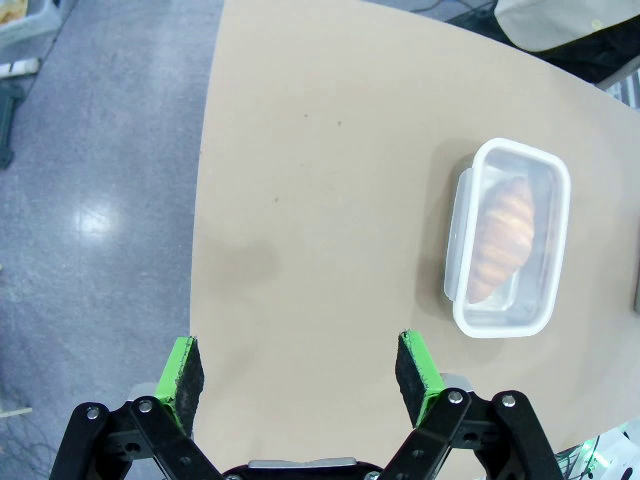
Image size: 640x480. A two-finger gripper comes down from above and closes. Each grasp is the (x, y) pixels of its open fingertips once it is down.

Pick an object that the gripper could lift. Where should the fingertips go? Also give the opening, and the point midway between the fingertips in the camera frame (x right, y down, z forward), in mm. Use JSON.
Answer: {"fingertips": [[442, 336], [471, 300]], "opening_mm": 51, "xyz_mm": [151, 81, 375]}

